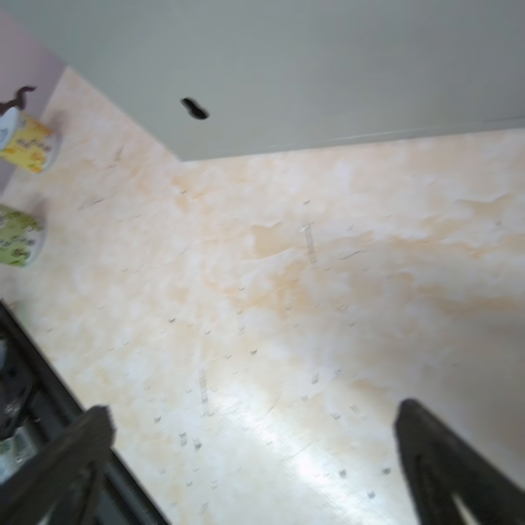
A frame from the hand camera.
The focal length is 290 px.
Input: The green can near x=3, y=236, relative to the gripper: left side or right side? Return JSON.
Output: {"result": "left"}
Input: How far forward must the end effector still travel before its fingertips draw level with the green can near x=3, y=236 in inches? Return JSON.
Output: {"result_in": 11.5}
